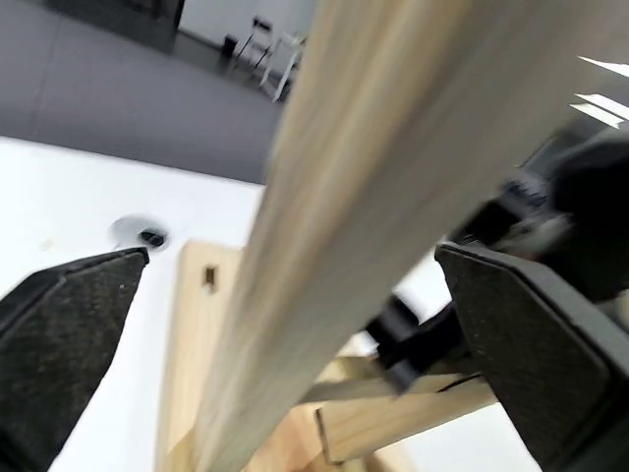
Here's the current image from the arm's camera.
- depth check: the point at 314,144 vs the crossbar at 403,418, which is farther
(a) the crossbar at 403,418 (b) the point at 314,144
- (a) the crossbar at 403,418
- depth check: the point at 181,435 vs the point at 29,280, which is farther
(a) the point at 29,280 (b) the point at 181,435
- (b) the point at 181,435
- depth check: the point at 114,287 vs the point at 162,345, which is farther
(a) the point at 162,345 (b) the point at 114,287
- (a) the point at 162,345
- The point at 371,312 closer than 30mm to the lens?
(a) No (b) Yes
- (a) No
